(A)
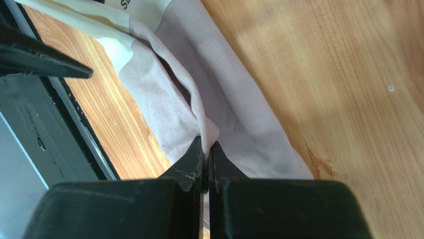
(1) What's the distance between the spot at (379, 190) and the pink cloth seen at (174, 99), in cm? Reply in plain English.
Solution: Around 14.2 centimeters, point to point.
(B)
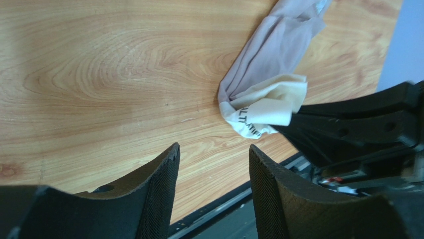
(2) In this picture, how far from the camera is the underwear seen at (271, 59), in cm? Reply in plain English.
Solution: Roughly 24.6 centimeters from the viewpoint.
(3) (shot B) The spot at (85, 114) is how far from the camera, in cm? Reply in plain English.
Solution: Around 15.0 centimeters.
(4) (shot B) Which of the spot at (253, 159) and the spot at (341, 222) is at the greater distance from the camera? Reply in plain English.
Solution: The spot at (253, 159) lies farther out.
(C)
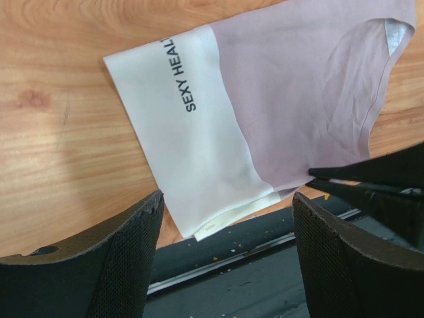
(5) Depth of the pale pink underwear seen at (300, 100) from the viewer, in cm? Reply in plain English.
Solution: Somewhere near 25.1 centimeters.
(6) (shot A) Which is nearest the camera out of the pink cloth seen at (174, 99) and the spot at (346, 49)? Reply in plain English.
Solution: The spot at (346, 49).
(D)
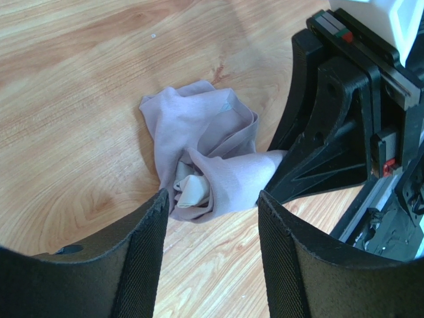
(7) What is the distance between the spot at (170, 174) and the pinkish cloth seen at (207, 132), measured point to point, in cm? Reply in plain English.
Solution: Estimated: 4.5 centimeters.
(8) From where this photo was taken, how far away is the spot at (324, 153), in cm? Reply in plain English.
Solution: I'd estimate 17.9 centimeters.
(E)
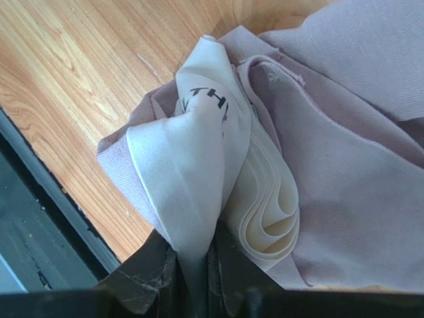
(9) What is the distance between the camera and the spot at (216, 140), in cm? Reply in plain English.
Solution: Depth: 10.2 centimeters.
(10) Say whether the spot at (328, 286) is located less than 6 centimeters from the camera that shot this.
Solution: No.
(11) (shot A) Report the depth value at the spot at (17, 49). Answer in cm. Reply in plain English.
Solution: Close to 8.5 centimeters.
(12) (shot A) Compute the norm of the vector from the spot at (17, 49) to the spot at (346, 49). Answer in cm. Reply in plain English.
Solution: I'd say 15.6 centimeters.
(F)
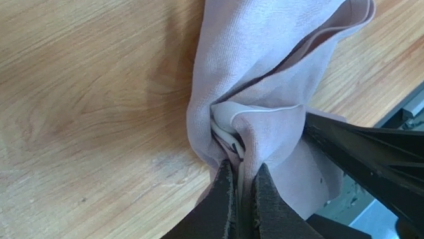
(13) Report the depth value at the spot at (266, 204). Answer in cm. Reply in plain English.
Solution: Roughly 10.1 centimeters.
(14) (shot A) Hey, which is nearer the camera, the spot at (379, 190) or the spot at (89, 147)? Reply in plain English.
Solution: The spot at (379, 190) is nearer.
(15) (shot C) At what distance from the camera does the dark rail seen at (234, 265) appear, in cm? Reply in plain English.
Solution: Depth: 24.7 centimeters.
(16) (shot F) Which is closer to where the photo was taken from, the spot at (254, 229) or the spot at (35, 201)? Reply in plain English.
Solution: The nearer one is the spot at (254, 229).
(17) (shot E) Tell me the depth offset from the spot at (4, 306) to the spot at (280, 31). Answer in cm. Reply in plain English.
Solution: About 8.5 centimeters.
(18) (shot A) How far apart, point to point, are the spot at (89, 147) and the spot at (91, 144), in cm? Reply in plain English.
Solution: About 0.7 centimeters.
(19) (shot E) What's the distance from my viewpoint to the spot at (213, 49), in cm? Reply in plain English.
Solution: I'd estimate 12.7 centimeters.
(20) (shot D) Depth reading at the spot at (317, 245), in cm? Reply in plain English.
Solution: The camera is 8.2 centimeters from the spot at (317, 245).
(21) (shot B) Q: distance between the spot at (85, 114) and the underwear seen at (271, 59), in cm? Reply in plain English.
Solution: 19.4 centimeters
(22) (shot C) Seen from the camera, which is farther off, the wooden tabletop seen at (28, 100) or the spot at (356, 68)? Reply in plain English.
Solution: I think the spot at (356, 68).
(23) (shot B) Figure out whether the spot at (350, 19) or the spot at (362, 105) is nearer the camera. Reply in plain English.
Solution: Looks like the spot at (362, 105).
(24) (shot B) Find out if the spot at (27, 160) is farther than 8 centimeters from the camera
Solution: Yes.
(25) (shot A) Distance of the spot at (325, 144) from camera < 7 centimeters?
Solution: No.
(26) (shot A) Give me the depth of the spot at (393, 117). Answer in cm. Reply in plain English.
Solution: That's 11.7 centimeters.
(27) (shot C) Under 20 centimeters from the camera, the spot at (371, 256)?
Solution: Yes.
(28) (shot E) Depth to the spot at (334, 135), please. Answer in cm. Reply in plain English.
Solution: I'd estimate 11.5 centimeters.
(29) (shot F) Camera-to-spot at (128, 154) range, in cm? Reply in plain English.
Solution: Maybe 15.0 centimeters.
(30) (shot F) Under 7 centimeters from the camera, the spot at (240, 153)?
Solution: No.
